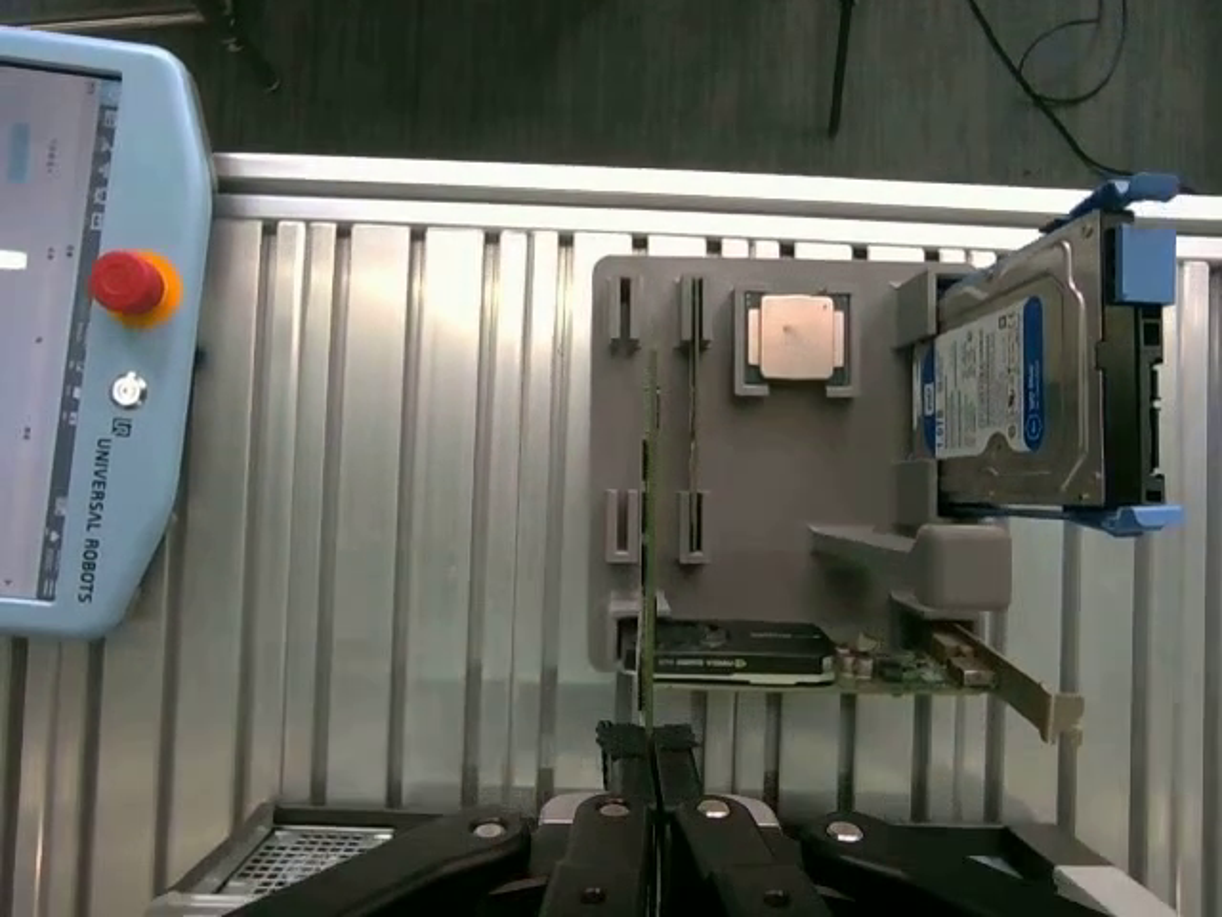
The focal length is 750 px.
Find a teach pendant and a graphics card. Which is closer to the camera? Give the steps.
Teach pendant: pixel (77, 325), depth ~ 36.5 cm
Graphics card: pixel (749, 656), depth ~ 31.7 cm
Compare the depths: 31.7 < 36.5
Closer to the camera: graphics card
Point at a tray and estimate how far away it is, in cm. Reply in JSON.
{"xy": [766, 516], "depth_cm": 39.2}
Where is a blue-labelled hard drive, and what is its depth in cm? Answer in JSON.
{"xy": [1012, 384], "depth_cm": 29.8}
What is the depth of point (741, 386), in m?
0.383
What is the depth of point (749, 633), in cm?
34.4
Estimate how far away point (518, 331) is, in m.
0.401
